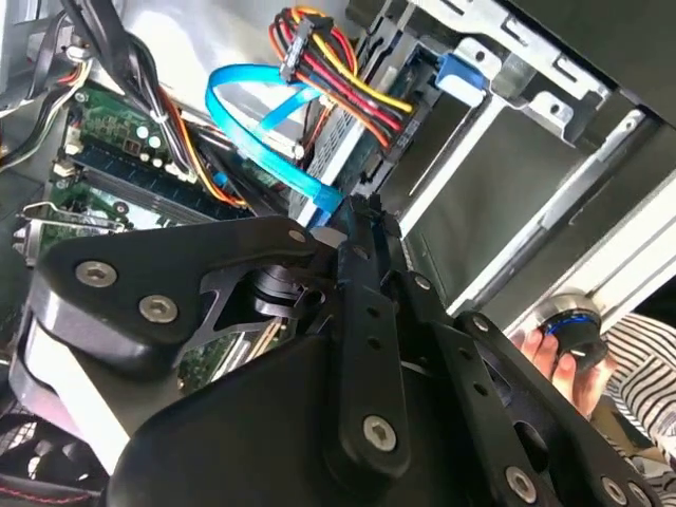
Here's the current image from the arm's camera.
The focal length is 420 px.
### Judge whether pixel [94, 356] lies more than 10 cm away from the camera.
no

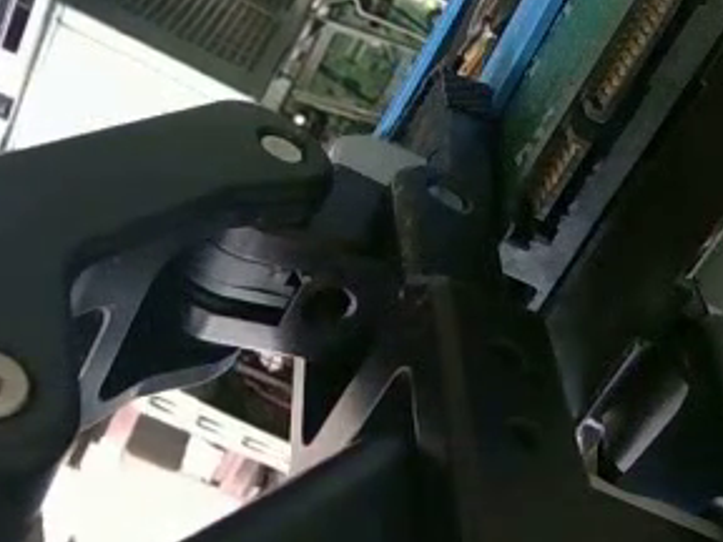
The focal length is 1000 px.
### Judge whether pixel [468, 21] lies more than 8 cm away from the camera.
yes

